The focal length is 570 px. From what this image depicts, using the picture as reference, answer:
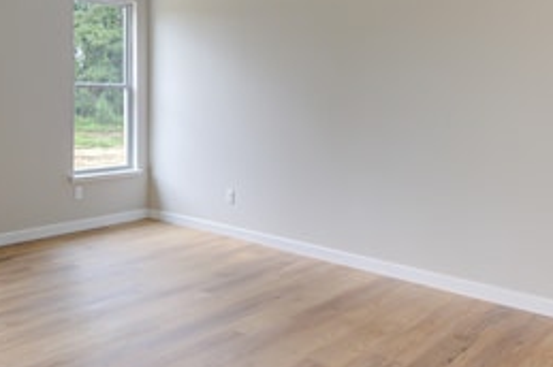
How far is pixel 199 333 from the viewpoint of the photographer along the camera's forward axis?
3.24 metres

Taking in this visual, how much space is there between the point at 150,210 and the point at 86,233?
3.05ft

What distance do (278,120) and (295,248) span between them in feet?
3.46

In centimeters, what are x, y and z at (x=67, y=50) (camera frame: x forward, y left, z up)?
(497, 194, 124)

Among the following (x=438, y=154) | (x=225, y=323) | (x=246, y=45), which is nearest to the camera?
(x=225, y=323)

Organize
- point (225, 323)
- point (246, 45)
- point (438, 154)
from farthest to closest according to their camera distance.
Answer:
1. point (246, 45)
2. point (438, 154)
3. point (225, 323)

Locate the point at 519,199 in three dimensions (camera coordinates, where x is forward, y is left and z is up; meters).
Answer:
(3.94, -1.39, -0.06)

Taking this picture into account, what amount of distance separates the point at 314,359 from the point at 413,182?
5.56 ft

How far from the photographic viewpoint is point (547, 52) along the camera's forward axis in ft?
12.3

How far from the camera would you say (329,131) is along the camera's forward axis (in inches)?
182

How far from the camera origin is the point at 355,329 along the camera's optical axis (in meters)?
3.48

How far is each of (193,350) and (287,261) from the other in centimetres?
178

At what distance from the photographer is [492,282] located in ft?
13.4

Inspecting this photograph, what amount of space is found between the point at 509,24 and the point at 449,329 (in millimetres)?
1843

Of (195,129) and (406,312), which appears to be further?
(195,129)

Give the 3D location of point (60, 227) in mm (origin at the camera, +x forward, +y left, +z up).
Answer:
(5131, 2008, -413)

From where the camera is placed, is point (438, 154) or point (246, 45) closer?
point (438, 154)

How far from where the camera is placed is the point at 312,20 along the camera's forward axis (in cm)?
462

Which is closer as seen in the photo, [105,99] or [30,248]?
[30,248]

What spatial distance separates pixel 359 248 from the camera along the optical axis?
4624 mm

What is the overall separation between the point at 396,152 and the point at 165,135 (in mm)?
2427

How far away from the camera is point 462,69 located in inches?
158

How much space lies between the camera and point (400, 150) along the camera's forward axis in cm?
433
